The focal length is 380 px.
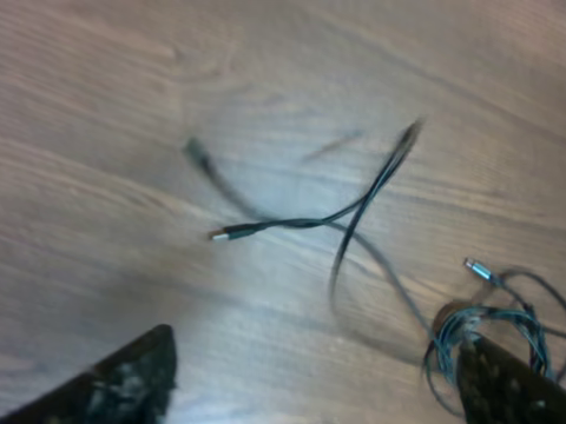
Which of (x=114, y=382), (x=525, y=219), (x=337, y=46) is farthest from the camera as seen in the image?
(x=525, y=219)

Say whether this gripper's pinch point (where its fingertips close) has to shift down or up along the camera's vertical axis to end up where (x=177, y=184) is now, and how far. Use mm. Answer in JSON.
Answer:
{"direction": "up", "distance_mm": 58}

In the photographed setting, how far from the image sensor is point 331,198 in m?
0.38

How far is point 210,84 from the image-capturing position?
0.36 m

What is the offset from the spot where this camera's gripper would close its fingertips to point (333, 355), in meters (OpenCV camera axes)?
(0.041, 0.108, 0.280)

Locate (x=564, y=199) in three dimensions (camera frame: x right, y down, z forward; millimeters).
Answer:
(341, -15, 430)

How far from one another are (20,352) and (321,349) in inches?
9.91

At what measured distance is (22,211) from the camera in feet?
1.07

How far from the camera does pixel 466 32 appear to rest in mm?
407

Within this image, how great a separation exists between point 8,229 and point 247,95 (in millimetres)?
224

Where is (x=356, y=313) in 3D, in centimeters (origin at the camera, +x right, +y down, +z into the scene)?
(7.4, 10.2, 37.9)

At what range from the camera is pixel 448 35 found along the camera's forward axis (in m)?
0.40

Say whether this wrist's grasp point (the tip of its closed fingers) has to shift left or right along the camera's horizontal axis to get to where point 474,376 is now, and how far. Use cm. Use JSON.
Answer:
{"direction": "right", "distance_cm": 3.4}

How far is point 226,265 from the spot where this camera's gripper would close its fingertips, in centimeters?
26.8

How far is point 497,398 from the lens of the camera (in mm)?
71

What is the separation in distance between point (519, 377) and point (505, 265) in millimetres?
408

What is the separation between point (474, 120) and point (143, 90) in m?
0.34

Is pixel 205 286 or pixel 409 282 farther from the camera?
pixel 409 282

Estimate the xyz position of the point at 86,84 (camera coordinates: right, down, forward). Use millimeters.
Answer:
(-163, -107, 337)

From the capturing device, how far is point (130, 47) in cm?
34.3

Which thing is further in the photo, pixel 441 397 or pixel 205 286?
pixel 441 397

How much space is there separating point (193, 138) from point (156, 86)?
54 mm

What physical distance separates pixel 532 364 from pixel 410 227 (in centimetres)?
22.7

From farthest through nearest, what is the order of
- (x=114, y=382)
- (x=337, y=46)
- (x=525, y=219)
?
(x=525, y=219), (x=337, y=46), (x=114, y=382)

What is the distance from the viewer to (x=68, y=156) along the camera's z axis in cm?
33.4

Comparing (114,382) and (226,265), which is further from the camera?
(226,265)

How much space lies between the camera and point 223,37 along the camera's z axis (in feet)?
1.18
